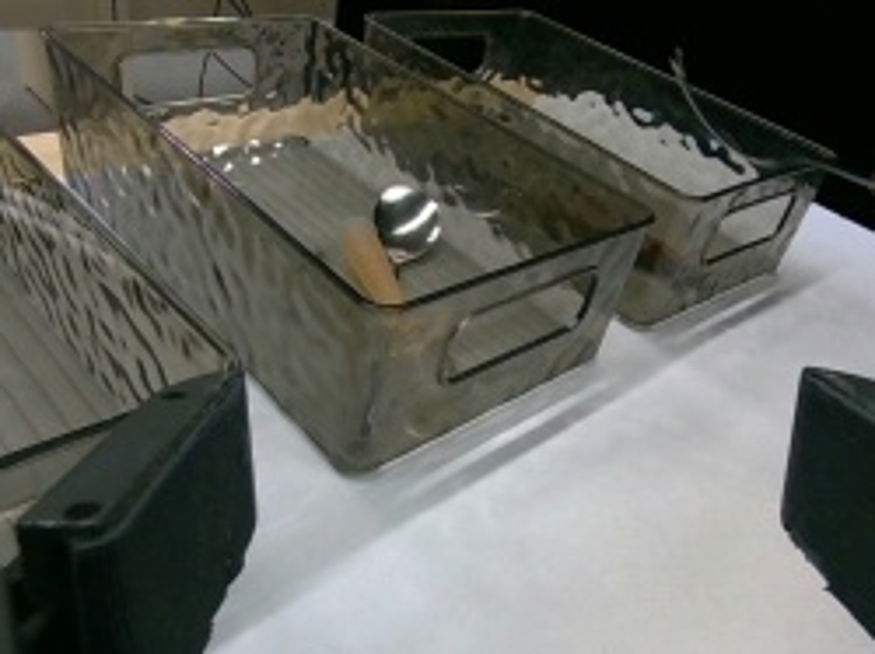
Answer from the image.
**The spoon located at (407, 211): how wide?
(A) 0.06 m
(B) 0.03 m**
B

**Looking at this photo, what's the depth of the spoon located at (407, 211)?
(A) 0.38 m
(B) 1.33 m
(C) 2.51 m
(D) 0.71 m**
A

